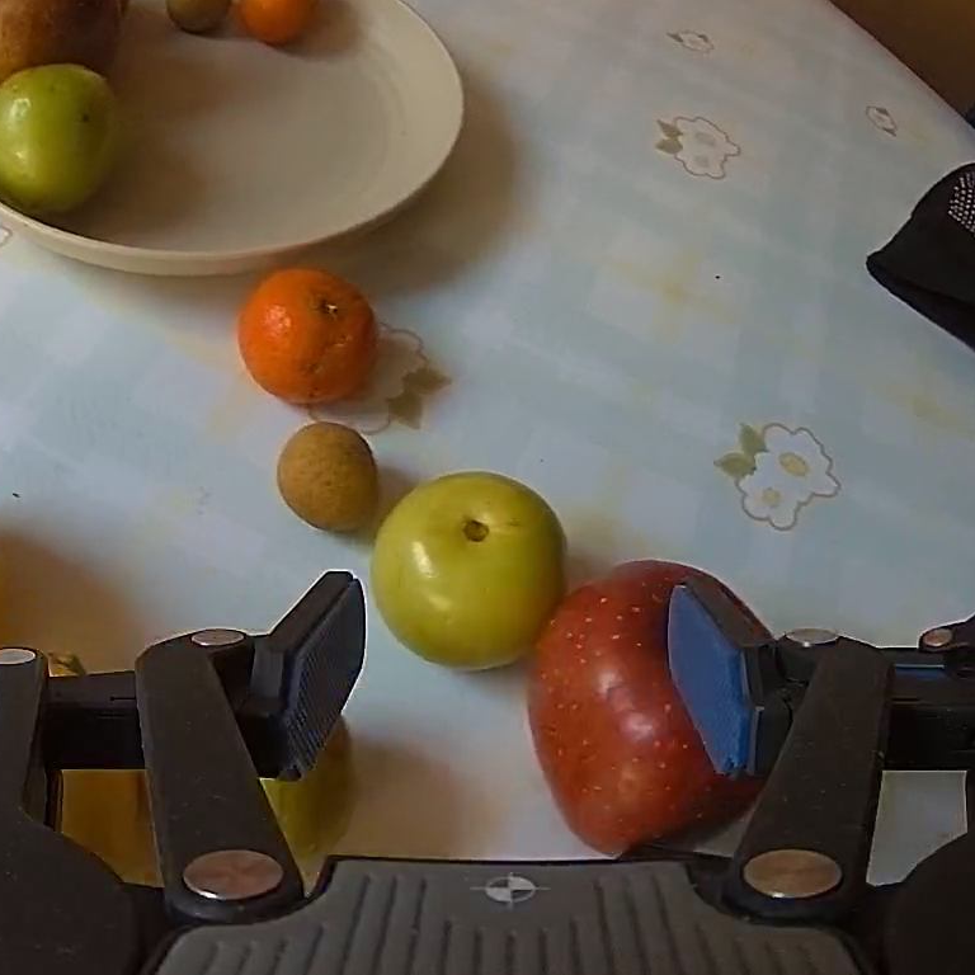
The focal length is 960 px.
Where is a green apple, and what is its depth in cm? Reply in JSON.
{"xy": [470, 556], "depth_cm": 21.2}
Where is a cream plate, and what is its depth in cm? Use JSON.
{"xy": [259, 155], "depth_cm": 32.5}
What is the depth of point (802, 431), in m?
0.32
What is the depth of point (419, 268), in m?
0.32
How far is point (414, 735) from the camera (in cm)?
22.0
